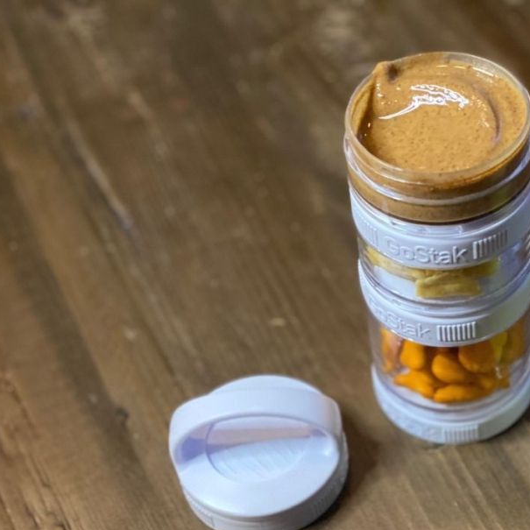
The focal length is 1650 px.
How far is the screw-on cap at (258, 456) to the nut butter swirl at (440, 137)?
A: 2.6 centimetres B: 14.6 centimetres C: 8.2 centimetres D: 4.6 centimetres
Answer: B
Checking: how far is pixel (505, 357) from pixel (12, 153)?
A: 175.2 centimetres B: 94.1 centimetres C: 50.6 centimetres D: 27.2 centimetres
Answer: D
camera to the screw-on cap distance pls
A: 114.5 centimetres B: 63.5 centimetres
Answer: B
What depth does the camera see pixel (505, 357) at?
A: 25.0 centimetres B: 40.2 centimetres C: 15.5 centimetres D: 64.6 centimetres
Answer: D
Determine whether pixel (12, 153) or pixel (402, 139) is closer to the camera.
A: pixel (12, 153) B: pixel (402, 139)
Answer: B
